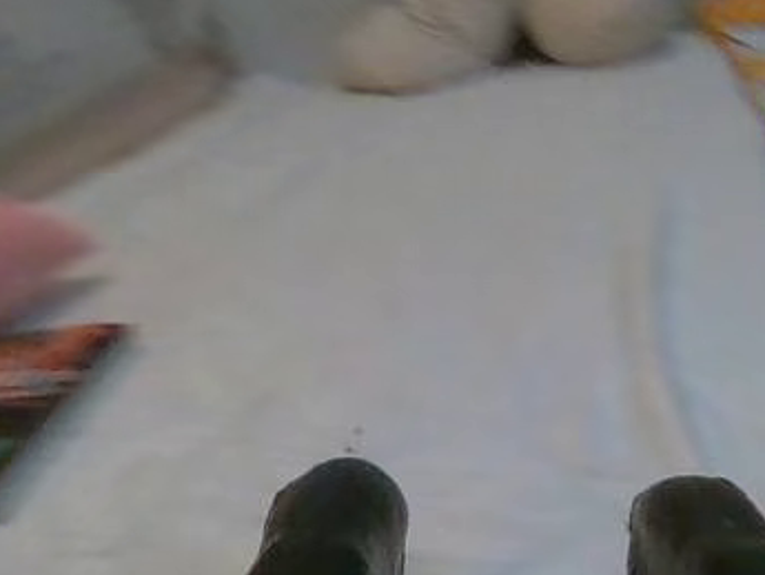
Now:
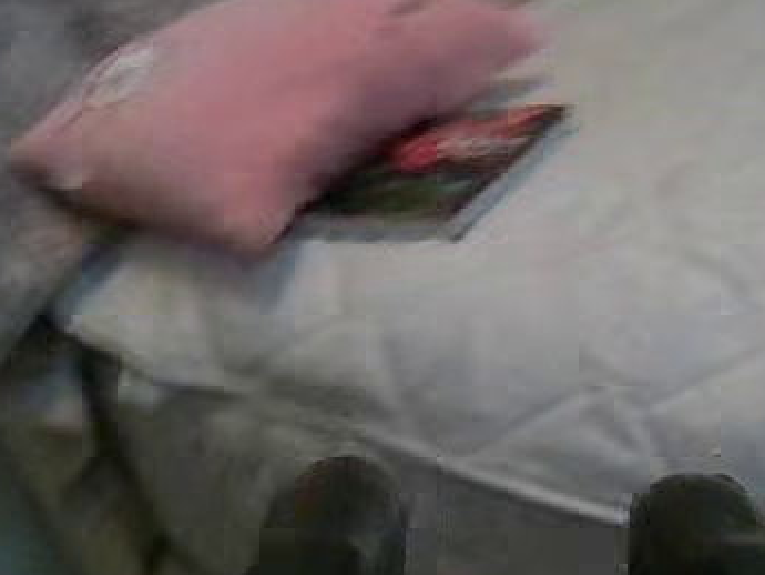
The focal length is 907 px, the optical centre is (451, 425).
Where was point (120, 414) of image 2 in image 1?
out of view
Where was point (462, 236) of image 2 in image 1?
[4, 516]
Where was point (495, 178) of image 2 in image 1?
[45, 429]
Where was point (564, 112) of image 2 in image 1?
[124, 332]
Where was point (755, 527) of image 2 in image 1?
on the gripper
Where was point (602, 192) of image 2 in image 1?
[171, 439]
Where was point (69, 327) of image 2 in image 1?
out of view
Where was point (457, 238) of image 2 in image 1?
out of view
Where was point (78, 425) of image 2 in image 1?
out of view
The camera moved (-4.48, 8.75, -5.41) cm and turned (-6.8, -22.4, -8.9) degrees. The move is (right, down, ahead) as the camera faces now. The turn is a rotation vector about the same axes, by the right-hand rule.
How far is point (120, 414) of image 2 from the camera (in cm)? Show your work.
Same point in image 1: out of view, so can't triangulate
Estimated depth ~ 71.4 cm
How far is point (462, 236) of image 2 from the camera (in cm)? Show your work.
Same point in image 1: (4, 516)
Lens distortion: small
Without the rotation = (4, 516) rotated by (6.8, 22.4, 8.9) degrees = (390, 366)
Shift in y = 366 - 236 = 130 px
Pixels from centre = 366 - 425 = -59 px
Depth = (focal length * move down - pixels from centre * move ahead) / shift = (907 * 8.75 - (-59) * (-5.41)) / 130 = (7936.25 - 319.19) / 130 = 7617.06 / 130 = 58.6 cm
